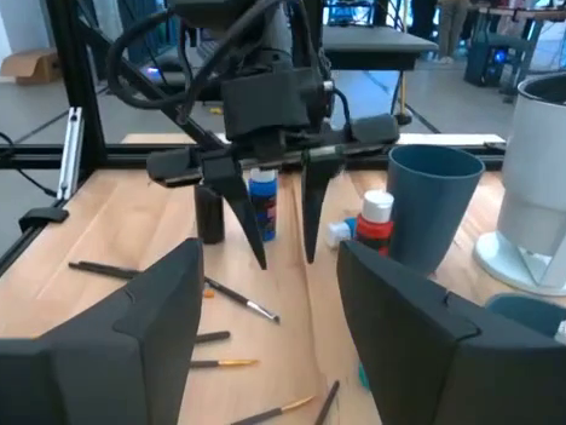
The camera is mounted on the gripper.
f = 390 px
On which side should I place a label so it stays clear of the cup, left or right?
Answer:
left
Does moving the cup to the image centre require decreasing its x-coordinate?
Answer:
yes
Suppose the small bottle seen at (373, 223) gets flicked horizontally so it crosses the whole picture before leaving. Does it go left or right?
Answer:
left
